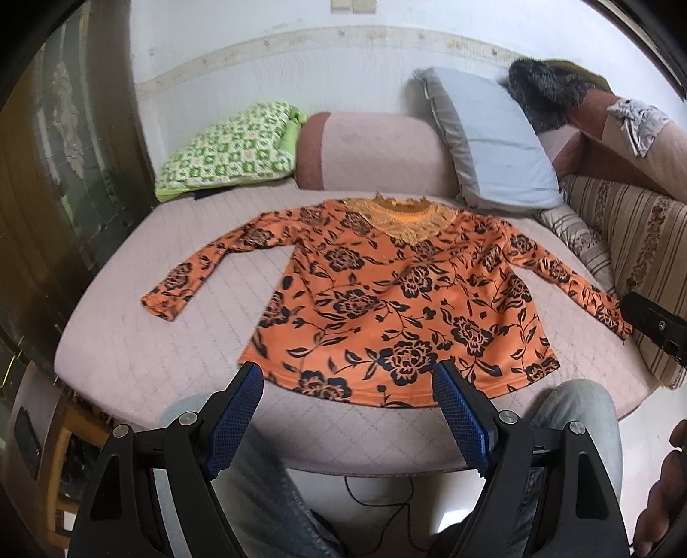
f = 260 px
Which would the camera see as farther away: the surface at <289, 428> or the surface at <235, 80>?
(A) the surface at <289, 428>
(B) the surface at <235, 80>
(B)
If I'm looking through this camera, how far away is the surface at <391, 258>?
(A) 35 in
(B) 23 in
(B)
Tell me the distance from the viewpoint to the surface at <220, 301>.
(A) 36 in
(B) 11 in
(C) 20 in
(C)
